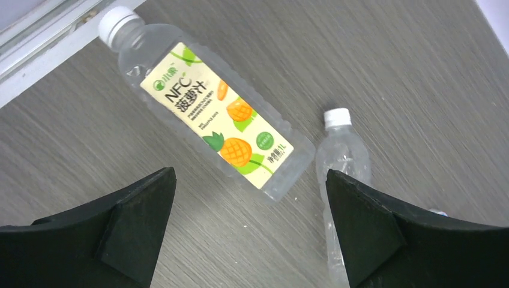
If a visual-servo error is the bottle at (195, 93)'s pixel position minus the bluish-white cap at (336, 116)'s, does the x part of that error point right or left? left
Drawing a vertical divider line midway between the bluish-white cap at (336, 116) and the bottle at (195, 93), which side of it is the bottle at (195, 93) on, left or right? left
